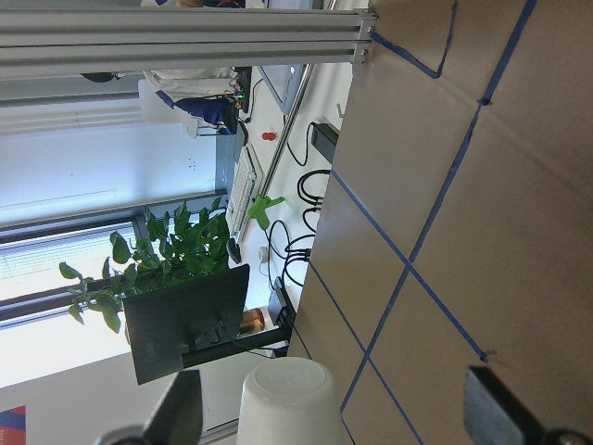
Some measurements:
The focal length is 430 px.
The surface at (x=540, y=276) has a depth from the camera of 17.0 in.
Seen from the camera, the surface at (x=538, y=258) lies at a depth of 16.9 in.
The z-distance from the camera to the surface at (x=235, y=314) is 49.1 in.
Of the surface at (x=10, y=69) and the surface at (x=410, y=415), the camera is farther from the surface at (x=410, y=415).
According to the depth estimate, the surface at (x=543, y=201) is 16.3 in from the camera.
